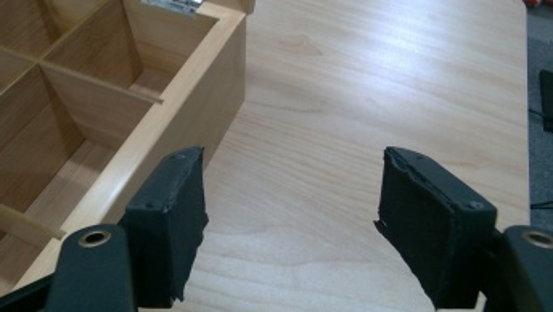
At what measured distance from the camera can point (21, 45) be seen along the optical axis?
0.757ft

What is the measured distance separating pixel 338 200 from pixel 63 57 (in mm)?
178

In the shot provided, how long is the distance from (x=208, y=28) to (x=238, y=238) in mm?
126

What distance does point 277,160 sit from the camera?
236mm

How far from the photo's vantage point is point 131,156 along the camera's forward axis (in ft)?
0.47

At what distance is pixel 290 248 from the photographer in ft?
0.67

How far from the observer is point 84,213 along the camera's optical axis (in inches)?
5.02

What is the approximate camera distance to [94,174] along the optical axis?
211 millimetres

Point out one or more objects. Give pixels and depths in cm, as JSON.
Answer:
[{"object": "box", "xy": [198, 71], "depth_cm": 17.3}]

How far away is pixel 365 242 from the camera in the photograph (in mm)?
210

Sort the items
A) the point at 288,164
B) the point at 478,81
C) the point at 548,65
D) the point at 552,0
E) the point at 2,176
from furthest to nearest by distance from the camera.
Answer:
the point at 552,0
the point at 548,65
the point at 478,81
the point at 288,164
the point at 2,176

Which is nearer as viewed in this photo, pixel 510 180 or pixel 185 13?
pixel 185 13

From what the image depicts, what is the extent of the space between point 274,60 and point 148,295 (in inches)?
9.58

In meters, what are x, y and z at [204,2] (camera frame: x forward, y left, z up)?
(0.205, 0.043, 0.092)

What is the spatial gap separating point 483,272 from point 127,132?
0.18 meters

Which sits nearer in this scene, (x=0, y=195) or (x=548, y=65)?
(x=0, y=195)

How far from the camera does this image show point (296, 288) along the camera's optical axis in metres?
0.19

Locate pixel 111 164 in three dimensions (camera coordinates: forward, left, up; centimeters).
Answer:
(14.0, 6.7, -0.4)
